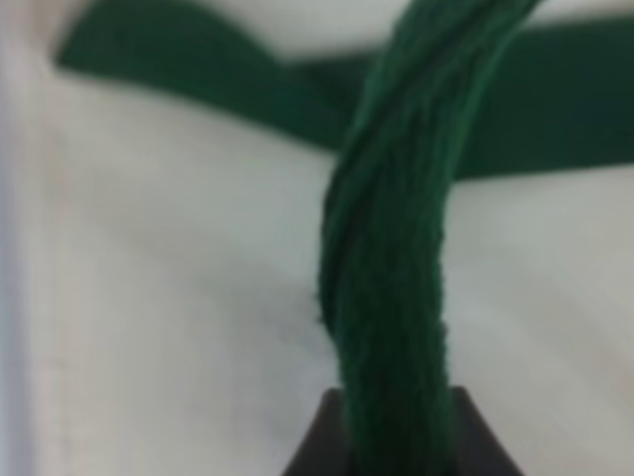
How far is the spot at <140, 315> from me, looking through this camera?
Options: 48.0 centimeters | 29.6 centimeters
29.6 centimeters

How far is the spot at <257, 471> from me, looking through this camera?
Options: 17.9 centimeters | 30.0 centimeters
30.0 centimeters

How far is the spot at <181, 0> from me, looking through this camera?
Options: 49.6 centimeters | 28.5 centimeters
28.5 centimeters

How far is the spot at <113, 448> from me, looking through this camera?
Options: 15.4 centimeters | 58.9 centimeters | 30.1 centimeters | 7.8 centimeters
30.1 centimeters

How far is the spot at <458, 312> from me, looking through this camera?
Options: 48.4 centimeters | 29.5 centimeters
29.5 centimeters

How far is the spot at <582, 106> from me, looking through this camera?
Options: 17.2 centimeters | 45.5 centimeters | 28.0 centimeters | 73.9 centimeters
28.0 centimeters

